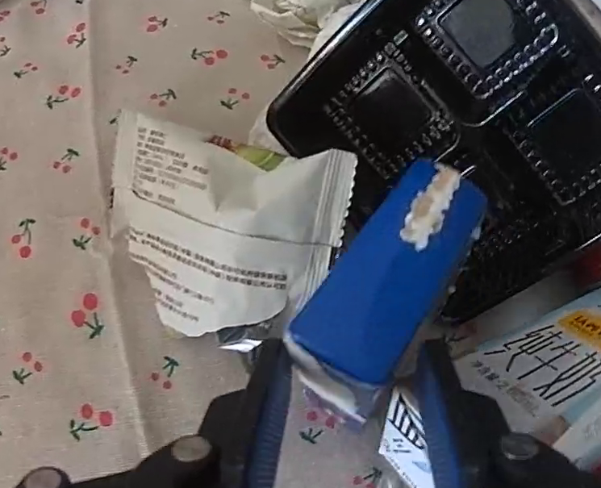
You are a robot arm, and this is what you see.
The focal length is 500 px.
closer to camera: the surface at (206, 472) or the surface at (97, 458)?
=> Closer: the surface at (206, 472)
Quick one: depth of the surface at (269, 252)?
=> Around 16.4 centimetres.
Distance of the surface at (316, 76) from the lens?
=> Its depth is about 17.3 centimetres.
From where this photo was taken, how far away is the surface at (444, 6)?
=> That's 14.0 centimetres.
